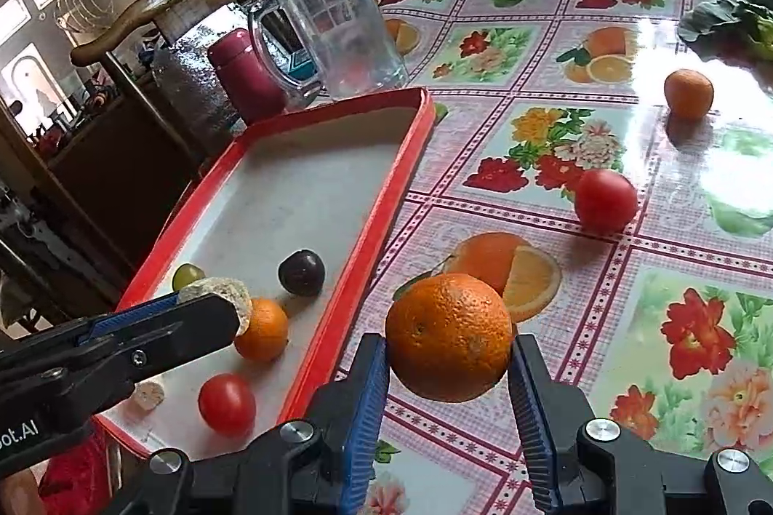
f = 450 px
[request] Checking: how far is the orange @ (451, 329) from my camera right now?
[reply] about 11.1 cm
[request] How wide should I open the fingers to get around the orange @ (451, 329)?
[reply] about 3.4 cm
